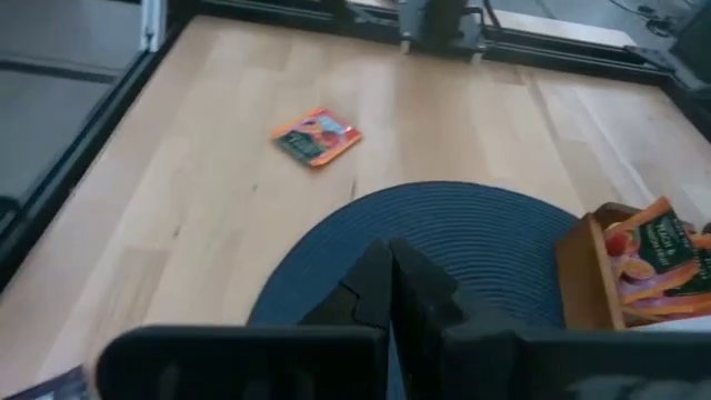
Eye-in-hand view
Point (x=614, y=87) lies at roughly 540 mm from the camera.
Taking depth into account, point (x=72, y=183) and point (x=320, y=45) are 333 mm apart.
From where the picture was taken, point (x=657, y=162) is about 433 mm away.
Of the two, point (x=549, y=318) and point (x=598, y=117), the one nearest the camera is point (x=549, y=318).
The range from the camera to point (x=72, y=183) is 298 mm.
